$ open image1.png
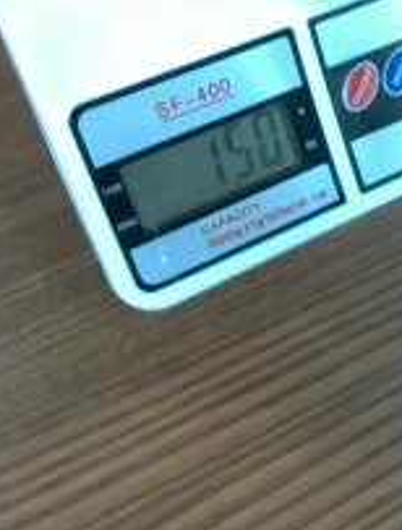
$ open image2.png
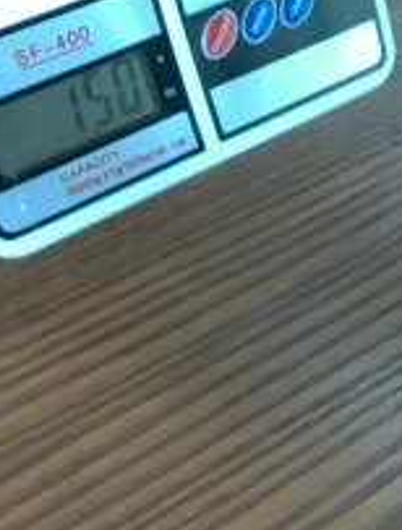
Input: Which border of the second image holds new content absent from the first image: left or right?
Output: right
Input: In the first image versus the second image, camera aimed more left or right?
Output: left
